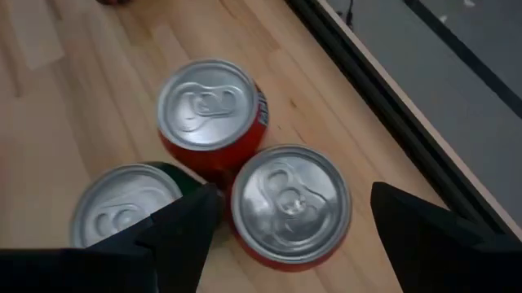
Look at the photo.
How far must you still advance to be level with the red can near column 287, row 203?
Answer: about 0.012 meters
